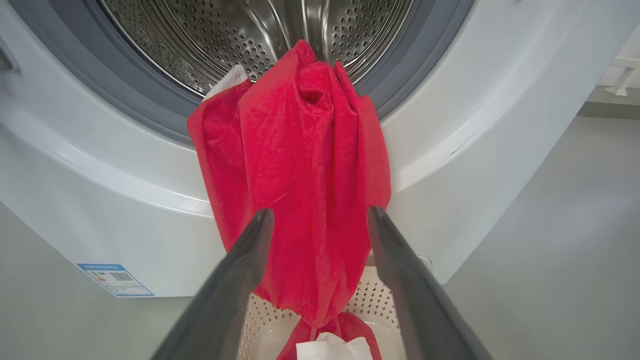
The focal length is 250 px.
How far does pixel (275, 323) sit from pixel (129, 103), in centimetres? Digits only.
31.5

Depth to pixel (114, 90), please. Use centimetres. Digits only.
20.1

Okay, how far behind pixel (129, 103) does pixel (275, 323) sit, in centimetres? Digits only.
13.7

What depth does the camera see pixel (491, 181) at, in centimetres? Digits only.
24.1

How far is pixel (505, 344) from where the picture was taken, in centimetres? Digits only.
34.0

What's the camera depth reading for pixel (84, 140), in centimetres? Digits only.
21.2

What distance is pixel (72, 126) from the camera at, in centimetres? Digits only.
20.3

